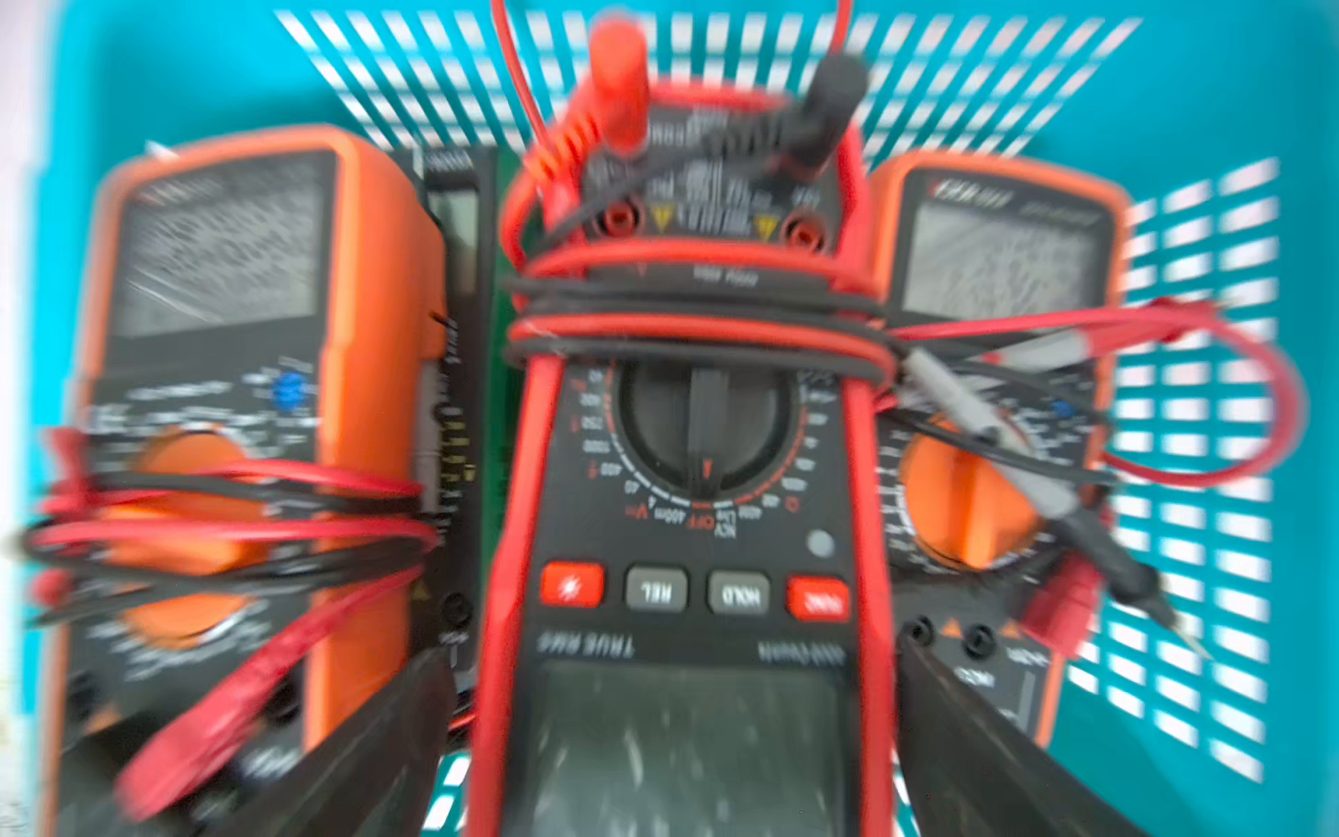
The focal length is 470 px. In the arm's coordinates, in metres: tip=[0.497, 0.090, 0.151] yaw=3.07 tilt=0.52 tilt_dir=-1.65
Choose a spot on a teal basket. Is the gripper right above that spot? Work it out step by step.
Teal basket: at (1178, 97)
Spot straight below the gripper: (664, 680)
Offset right in the picture: about 0.152 m
Offset up in the picture: about 0.143 m
Picture right, in the arm's axes = (cos(yaw), sin(yaw)) = (cos(3.07), sin(3.07)) = (-0.997, 0.072)
Picture up, in the arm's axes = (-sin(yaw), cos(yaw)) = (-0.072, -0.997)
Move = offset right * picture right + offset up * picture up = 0.152 * (-0.997, 0.072) + 0.143 * (-0.072, -0.997) = (-0.162, -0.132) m
Goal = tip + move = (0.497, 0.090) + (-0.162, -0.132) = (0.335, -0.042) m
Distance to move = sqrt((-0.162)^2 + (-0.132)^2) = 0.209 m
Lined up (within 0.02 m)? 0.209 >= 0.02, so no
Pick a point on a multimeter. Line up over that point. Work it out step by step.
Multimeter: at (997, 236)
Spot straight below the gripper: (664, 680)
Offset right in the picture: about 0.097 m
Offset up in the picture: about 0.102 m
Picture right, in the arm's axes = (cos(yaw), sin(yaw)) = (cos(3.07), sin(3.07)) = (-0.997, 0.072)
Picture up, in the arm's axes = (-sin(yaw), cos(yaw)) = (-0.072, -0.997)
Move = offset right * picture right + offset up * picture up = 0.097 * (-0.997, 0.072) + 0.102 * (-0.072, -0.997) = (-0.104, -0.095) m
Goal = tip + move = (0.497, 0.090) + (-0.104, -0.095) = (0.393, -0.005) m
Distance to move = sqrt((-0.104)^2 + (-0.095)^2) = 0.141 m
Lined up already (within 0.02 m)? 0.141 >= 0.02, so no
